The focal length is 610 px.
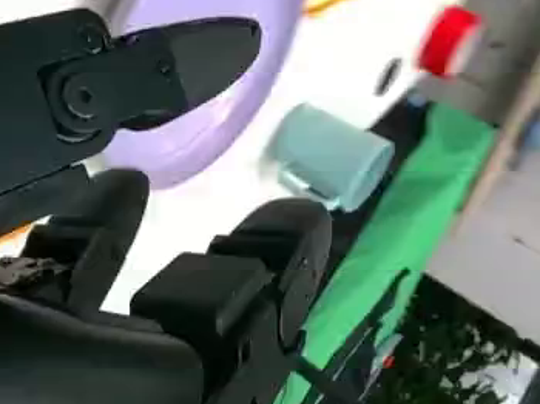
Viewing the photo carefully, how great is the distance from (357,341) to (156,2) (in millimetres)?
1069

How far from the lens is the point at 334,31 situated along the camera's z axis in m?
0.59

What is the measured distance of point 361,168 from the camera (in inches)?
22.55

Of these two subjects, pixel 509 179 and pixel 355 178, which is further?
pixel 509 179

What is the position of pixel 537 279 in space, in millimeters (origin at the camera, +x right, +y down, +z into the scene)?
(1117, 331, 2642)

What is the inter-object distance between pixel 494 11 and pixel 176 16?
5.848 ft

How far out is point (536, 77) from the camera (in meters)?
1.88

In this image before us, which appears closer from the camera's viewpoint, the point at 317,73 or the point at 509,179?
the point at 317,73

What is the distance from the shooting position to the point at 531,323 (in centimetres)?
276.3

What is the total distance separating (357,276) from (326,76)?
0.46 metres

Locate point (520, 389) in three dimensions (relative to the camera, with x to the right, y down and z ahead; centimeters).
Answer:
(173.0, 130.8, 431.9)

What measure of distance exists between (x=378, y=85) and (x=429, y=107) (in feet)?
1.65

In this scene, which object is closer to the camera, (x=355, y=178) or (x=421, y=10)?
(x=355, y=178)

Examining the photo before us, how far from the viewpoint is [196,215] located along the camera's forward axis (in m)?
0.55

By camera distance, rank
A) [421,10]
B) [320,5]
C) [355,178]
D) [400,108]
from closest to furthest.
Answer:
1. [320,5]
2. [355,178]
3. [421,10]
4. [400,108]

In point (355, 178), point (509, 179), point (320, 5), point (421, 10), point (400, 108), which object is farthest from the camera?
point (509, 179)

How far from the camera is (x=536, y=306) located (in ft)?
8.89

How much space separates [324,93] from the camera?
65.8 centimetres

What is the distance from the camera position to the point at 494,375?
4.28m

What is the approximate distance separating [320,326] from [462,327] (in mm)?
3684

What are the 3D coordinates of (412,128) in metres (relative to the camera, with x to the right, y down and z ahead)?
(0.271, -0.140, 1.204)

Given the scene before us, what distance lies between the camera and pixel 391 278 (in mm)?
1140

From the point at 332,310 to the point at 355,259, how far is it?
10.6 centimetres
